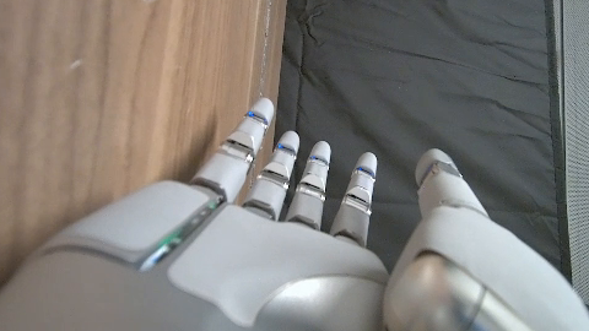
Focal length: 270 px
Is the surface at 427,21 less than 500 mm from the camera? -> no
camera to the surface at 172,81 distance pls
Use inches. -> 4.3 in
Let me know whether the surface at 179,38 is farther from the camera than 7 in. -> no
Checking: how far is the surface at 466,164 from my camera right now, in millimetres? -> 662 mm
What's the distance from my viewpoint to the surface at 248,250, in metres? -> 0.068 m
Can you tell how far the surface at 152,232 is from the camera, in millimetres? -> 66 mm
